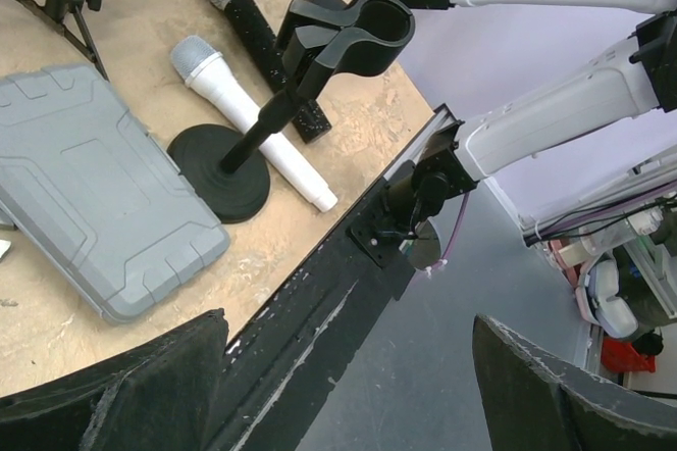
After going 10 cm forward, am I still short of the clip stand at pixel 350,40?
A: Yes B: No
A: Yes
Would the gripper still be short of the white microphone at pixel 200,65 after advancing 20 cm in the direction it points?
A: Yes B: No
A: Yes
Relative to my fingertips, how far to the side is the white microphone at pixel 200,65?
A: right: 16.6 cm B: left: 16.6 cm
B: left: 16.6 cm
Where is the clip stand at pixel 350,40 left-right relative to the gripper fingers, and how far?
left: 0.7 cm
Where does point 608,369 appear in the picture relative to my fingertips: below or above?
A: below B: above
A: below
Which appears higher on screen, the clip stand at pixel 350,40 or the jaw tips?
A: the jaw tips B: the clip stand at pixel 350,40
B: the clip stand at pixel 350,40
